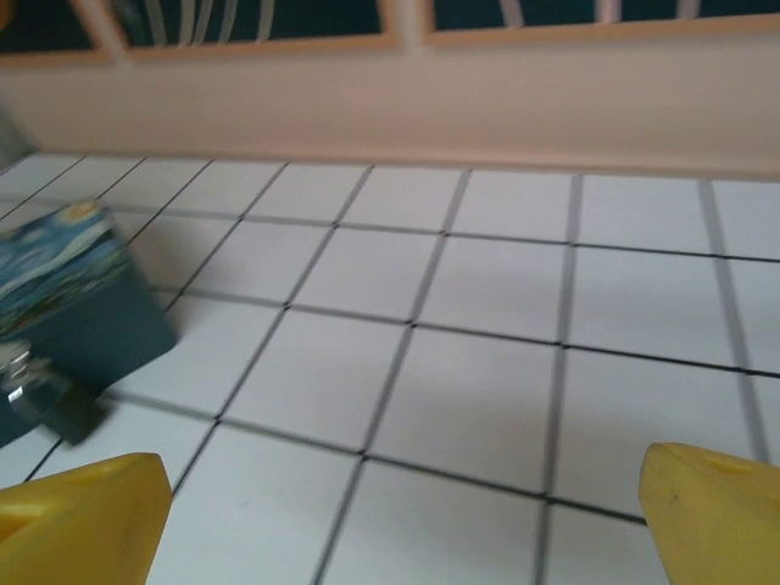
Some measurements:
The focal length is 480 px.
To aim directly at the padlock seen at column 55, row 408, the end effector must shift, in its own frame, down.
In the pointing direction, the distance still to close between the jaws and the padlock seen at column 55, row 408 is 17 centimeters.
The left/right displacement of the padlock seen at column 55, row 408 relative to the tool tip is 21 centimeters left.
